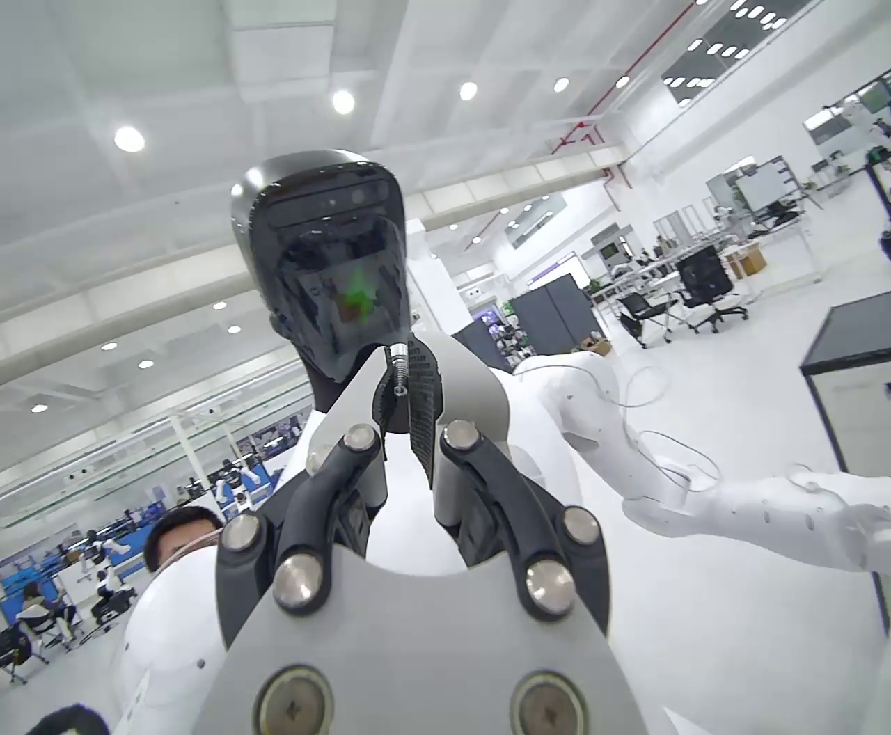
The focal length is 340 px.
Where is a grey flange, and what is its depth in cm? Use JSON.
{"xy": [409, 654], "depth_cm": 4.9}
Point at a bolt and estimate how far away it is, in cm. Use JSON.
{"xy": [298, 578], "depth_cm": 5.7}
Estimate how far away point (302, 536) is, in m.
0.064
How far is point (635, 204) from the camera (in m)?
6.776
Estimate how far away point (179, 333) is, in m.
5.378
